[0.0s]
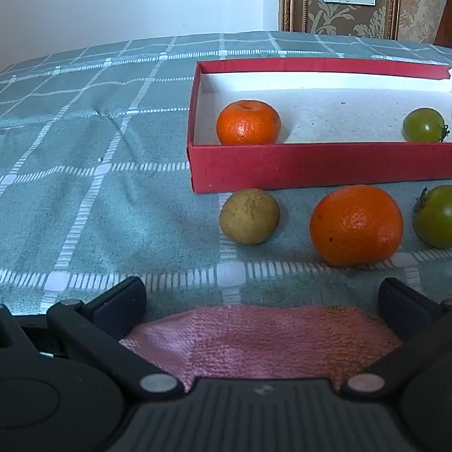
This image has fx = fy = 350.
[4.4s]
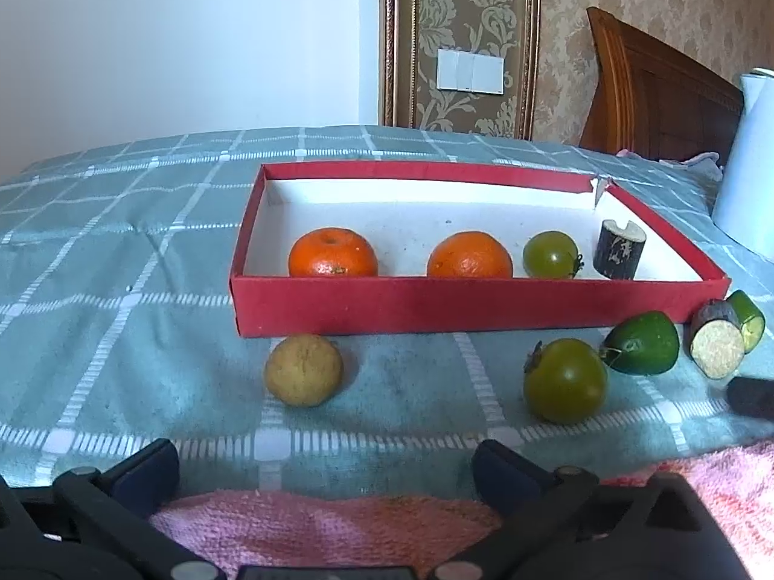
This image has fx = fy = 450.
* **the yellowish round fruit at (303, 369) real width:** 3.1 cm
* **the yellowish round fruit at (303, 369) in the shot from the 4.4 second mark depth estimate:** 16.5 cm
